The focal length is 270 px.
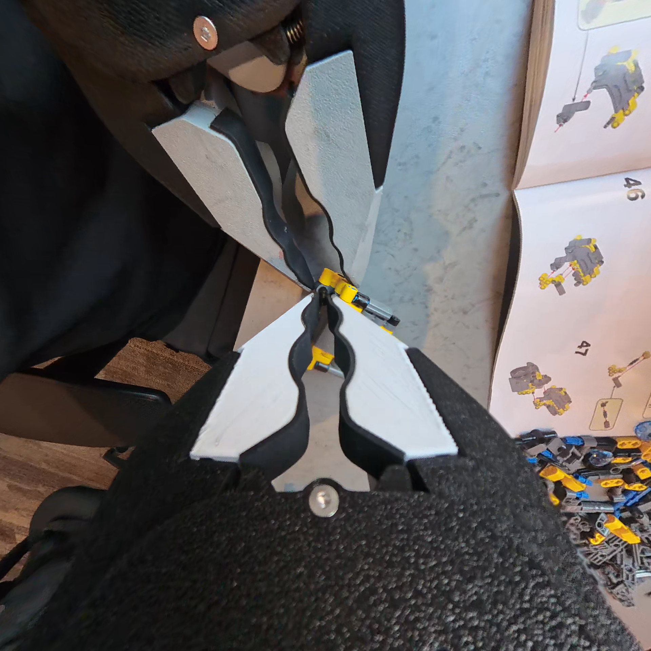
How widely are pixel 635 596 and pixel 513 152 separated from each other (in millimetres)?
466

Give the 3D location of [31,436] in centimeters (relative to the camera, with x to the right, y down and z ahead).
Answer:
(-34.5, 13.0, 32.0)

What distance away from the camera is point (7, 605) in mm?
606

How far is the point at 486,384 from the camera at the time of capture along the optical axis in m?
0.198

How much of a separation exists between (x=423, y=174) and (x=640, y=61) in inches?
3.37

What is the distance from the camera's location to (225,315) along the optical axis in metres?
0.300

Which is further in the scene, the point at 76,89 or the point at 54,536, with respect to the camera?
the point at 54,536

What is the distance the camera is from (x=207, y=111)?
94 millimetres

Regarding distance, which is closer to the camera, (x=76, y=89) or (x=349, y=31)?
(x=349, y=31)

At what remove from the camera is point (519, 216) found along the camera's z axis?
0.465 feet

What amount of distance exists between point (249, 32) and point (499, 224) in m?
0.145

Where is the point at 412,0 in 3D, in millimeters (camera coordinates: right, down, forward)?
(38, -142, 119)

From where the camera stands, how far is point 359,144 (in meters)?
0.090

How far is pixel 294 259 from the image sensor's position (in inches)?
5.53

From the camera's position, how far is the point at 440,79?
12.9cm

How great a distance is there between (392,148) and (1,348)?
24.2cm

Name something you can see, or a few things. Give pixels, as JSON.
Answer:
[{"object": "assembly", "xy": [340, 281]}]
